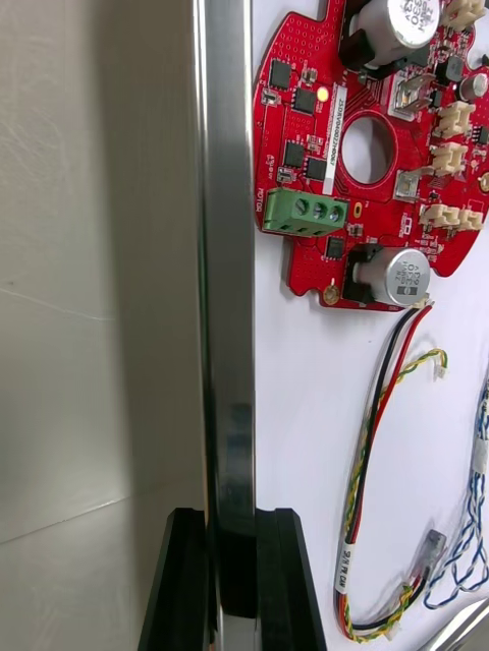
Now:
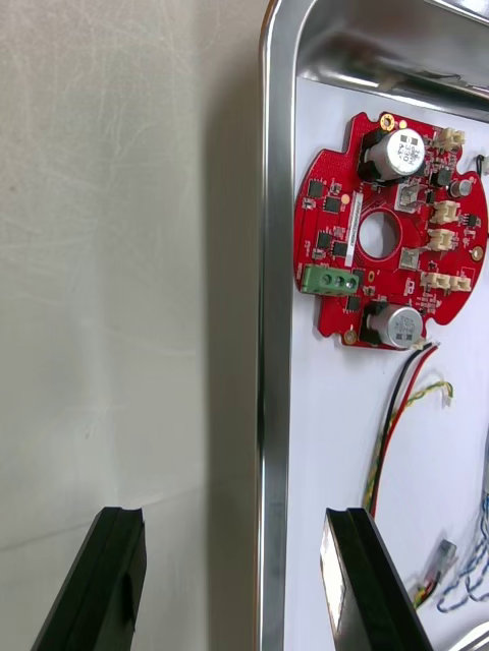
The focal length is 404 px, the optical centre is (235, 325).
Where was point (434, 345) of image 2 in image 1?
[428, 304]
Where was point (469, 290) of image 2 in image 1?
[479, 229]
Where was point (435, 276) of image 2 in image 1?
[441, 208]
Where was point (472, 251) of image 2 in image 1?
[481, 179]
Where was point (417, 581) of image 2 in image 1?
[402, 579]
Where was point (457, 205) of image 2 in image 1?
[472, 109]
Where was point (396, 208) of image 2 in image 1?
[391, 112]
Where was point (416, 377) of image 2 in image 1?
[408, 346]
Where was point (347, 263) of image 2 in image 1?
[326, 190]
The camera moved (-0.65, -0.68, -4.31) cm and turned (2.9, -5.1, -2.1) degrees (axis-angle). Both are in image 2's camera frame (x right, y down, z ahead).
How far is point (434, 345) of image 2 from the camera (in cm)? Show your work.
Same point in image 1: (428, 304)
Lens distortion: small
With the camera's turn undone = (428, 304) rotated by (-2.9, 5.1, 2.1) degrees = (474, 332)
Shift in x = 474 - 434 = 40 px
Pixels from centre = 474 - 235 = 239 px
Depth = (focal length * move right - pixels from centre * move ahead) / shift = (404 * (-0.65) - 239 * (-4.31)) / 40 = (-262.6 - (-1030.09)) / 40 = 767.49 / 40 = 19.2 cm
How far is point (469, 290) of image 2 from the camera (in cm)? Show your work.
Same point in image 1: (479, 229)
Lens distortion: small
With the camera's turn undone = (479, 229) rotated by (-2.9, 5.1, 2.1) degrees = (531, 255)
Shift in x = 531 - 469 = 62 px
Pixels from centre = 531 - 235 = 296 px
Depth = (focal length * move right - pixels from centre * move ahead) / shift = (404 * (-0.65) - 296 * (-4.31)) / 62 = (-262.6 - (-1275.76)) / 62 = 1013.16 / 62 = 16.3 cm
